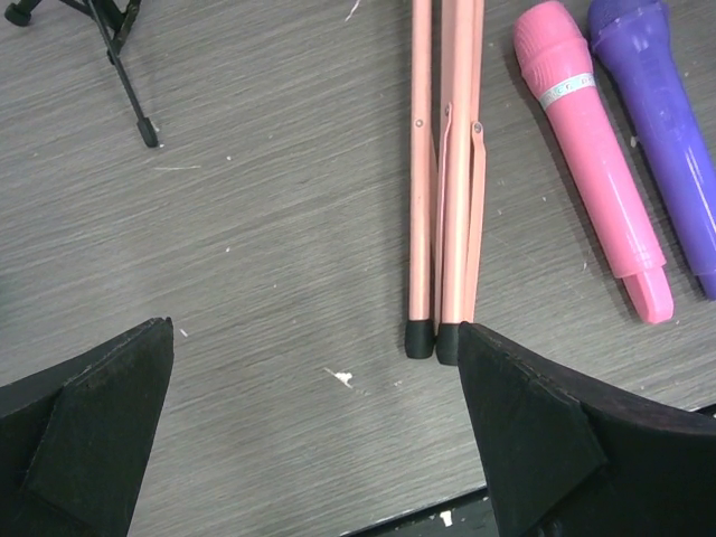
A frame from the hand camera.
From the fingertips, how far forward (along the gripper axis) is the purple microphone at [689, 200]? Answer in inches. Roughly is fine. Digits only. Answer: 6
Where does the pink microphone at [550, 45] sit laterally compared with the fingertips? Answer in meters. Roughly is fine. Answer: right: 0.16
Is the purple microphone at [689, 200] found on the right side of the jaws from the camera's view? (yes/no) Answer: yes
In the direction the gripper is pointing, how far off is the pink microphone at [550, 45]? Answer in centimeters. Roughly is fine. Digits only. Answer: 25
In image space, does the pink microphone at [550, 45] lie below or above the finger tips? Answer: above
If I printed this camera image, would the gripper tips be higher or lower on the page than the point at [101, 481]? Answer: higher
